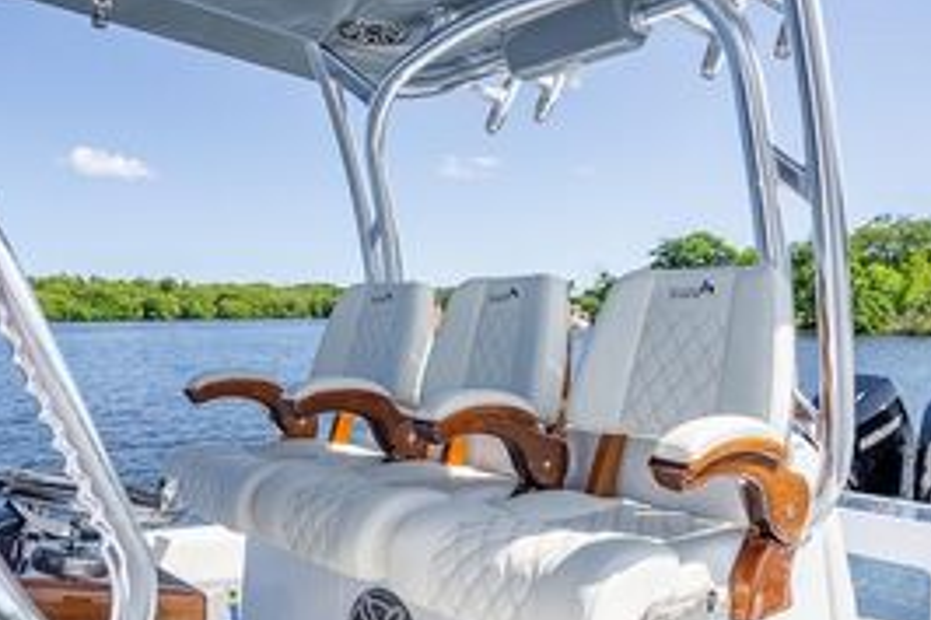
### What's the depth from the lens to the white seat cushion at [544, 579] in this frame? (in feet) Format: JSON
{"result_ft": 4.9}

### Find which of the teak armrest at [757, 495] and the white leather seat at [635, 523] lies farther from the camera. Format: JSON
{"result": "white leather seat"}

